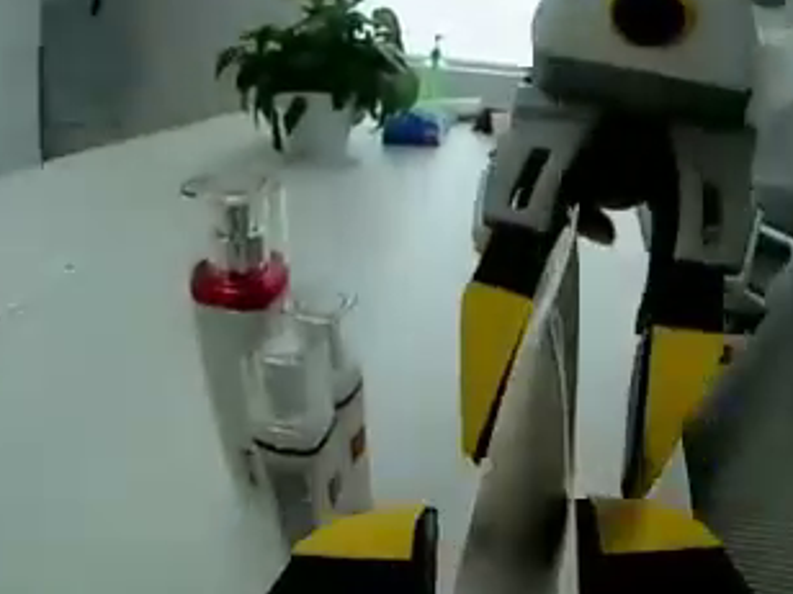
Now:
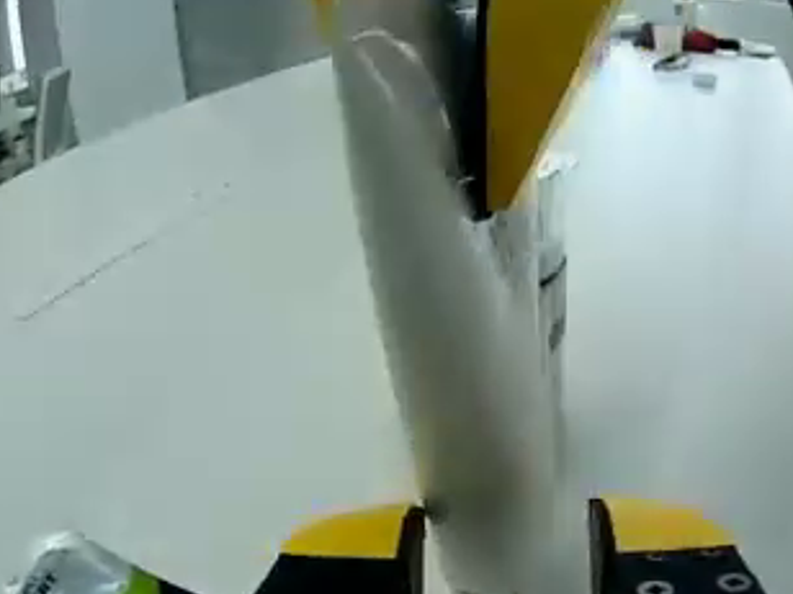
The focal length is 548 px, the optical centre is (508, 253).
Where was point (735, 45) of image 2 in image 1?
hidden
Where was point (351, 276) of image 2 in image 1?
[185, 370]
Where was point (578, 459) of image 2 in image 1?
hidden
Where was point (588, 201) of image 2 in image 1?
[410, 298]
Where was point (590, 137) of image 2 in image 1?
[419, 230]
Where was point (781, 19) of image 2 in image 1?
hidden
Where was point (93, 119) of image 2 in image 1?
out of view
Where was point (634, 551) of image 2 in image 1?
on the gripper
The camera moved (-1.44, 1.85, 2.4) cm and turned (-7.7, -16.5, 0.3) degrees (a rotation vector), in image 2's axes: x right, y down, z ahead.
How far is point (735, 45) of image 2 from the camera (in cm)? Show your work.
Same point in image 1: hidden, so can't triangulate
Estimated depth ≈ 133.9 cm
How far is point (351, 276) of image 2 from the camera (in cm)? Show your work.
Same point in image 1: (185, 370)
Lens distortion: too large to triangulate
Estimated depth ≈ 36.3 cm
